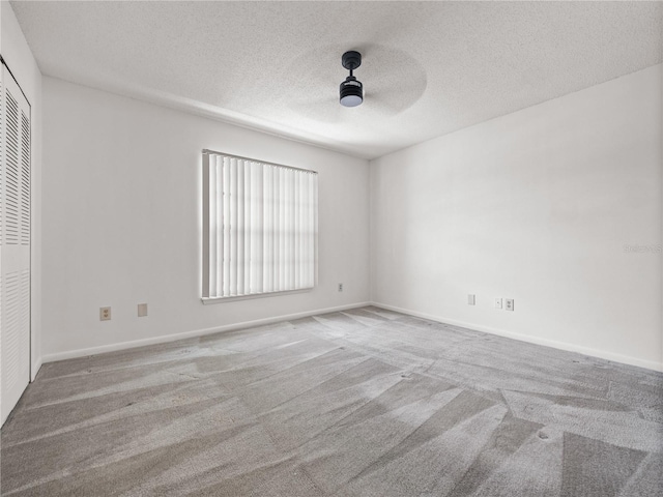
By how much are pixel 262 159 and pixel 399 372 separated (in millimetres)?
2960

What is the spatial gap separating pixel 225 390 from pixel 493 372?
2.09 m

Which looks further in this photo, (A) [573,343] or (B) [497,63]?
(A) [573,343]

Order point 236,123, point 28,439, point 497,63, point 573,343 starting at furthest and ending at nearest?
point 236,123 → point 573,343 → point 497,63 → point 28,439

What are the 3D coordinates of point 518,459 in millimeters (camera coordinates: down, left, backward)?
(1011, -897, -1452)

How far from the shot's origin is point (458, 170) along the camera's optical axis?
3.90m

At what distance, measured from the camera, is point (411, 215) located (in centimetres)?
451

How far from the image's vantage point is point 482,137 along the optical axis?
3.64m

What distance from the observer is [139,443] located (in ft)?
5.13

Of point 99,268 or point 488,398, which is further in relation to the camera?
point 99,268

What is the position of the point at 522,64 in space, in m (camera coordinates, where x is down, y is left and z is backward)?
(-1.51, -1.56, -2.48)

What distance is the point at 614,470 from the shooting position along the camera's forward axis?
1386 millimetres

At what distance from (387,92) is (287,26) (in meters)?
1.19

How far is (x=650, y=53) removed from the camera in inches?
92.4

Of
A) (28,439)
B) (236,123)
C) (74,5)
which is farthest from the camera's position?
(236,123)

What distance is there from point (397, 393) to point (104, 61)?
3.41 metres

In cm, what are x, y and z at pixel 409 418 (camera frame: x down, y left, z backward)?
(101, -46, -179)

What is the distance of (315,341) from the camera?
321 cm

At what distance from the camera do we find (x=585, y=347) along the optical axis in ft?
9.34

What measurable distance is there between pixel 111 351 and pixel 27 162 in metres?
1.74

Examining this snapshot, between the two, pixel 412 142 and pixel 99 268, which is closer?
pixel 99 268

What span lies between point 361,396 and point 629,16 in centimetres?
305

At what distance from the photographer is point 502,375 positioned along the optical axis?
2.40 metres
